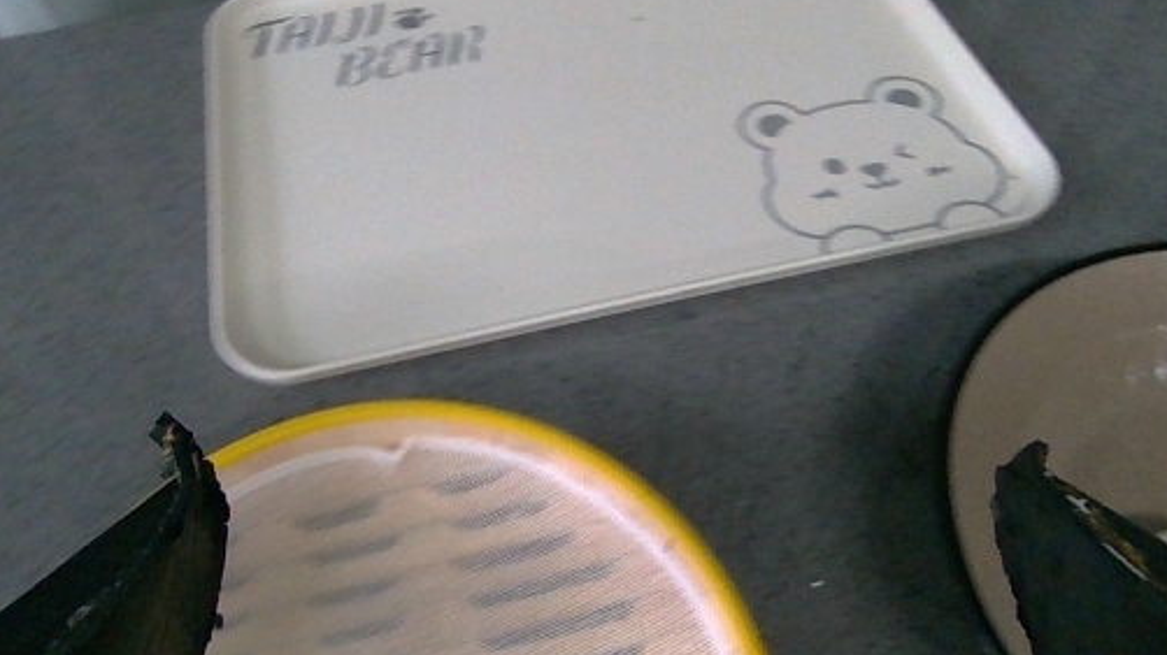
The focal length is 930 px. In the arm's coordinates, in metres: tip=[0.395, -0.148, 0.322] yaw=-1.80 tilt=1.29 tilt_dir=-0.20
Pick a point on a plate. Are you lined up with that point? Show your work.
Plate: pixel (1126, 365)
Spot straight below the gripper: below the image
Error right in the image: about 0.201 m
Error up in the image: about 0.160 m
Image right, in the arm's axes = (cos(yaw), sin(yaw)) = (cos(-1.80), sin(-1.80)) = (-0.227, -0.974)
Image up, in the arm's axes = (-sin(yaw), cos(yaw)) = (0.974, -0.227)
Move = error right * image right + error up * image up = 0.201 * (-0.227, -0.974) + 0.160 * (0.974, -0.227) = (0.110, -0.232) m
Target = tip + move = (0.395, -0.148) + (0.110, -0.232) = (0.505, -0.380) m
Length of the move = sqrt(0.110^2 + (-0.232)^2) = 0.257 m
Lined up (within 0.02 m)? 0.257 >= 0.02, so no
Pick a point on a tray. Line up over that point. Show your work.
Tray: pixel (568, 112)
Spot straight below the gripper: below the image
Error right in the image: about 0.004 m
Error up in the image: about 0.353 m
Image right, in the arm's axes = (cos(yaw), sin(yaw)) = (cos(-1.80), sin(-1.80)) = (-0.227, -0.974)
Image up, in the arm's axes = (-sin(yaw), cos(yaw)) = (0.974, -0.227)
Move = error right * image right + error up * image up = 0.004 * (-0.227, -0.974) + 0.353 * (0.974, -0.227) = (0.343, -0.084) m
Target = tip + move = (0.395, -0.148) + (0.343, -0.084) = (0.738, -0.232) m
Length of the move = sqrt(0.343^2 + (-0.084)^2) = 0.353 m
Lined up to begin with (within 0.02 m)? 0.353 >= 0.02, so no
